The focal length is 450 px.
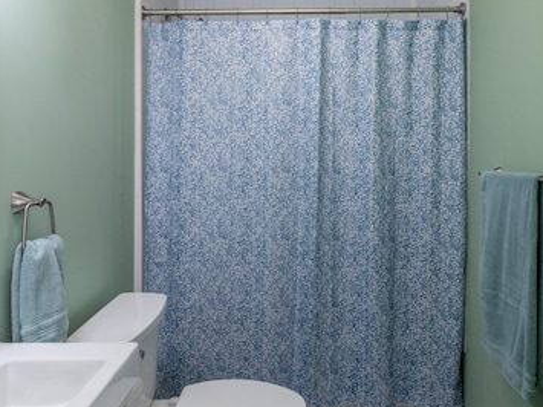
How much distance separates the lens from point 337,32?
2.03m

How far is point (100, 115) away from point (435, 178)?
1.47m

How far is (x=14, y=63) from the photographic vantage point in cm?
114

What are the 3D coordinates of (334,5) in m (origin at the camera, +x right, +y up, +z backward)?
(0.38, 1.21, -2.64)

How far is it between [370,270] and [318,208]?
368mm

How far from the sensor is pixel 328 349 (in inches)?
84.0

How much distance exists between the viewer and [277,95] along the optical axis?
6.74 feet

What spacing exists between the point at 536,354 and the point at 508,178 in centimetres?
54

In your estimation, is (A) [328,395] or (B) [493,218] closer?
(B) [493,218]

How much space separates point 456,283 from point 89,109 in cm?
172

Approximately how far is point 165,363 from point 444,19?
2.13 meters

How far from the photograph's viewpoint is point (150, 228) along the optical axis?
2.11m

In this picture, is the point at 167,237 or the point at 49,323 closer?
the point at 49,323

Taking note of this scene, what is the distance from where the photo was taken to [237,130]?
2073 mm

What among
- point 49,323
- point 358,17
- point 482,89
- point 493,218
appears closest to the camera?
point 49,323

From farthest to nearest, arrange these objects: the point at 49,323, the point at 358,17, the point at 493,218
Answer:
the point at 358,17 → the point at 493,218 → the point at 49,323

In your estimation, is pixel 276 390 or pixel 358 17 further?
pixel 358 17

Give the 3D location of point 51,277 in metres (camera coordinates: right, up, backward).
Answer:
(-0.57, -0.19, -1.18)

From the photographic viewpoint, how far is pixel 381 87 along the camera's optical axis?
2045mm

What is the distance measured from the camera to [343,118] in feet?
6.72

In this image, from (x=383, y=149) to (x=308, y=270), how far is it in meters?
0.66

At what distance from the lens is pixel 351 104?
2047 millimetres

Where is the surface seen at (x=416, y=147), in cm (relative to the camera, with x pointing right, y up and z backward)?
(67, 26, -204)
